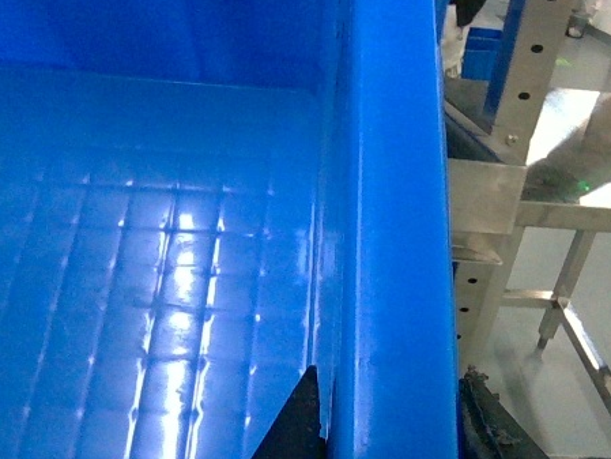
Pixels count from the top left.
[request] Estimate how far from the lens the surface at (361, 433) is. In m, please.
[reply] 0.071 metres
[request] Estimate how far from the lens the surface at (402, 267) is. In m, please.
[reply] 0.081 metres
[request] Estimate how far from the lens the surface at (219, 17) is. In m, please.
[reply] 0.258 metres
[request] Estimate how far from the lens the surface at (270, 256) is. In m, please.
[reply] 0.247 metres
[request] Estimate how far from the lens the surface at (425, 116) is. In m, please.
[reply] 0.094 metres
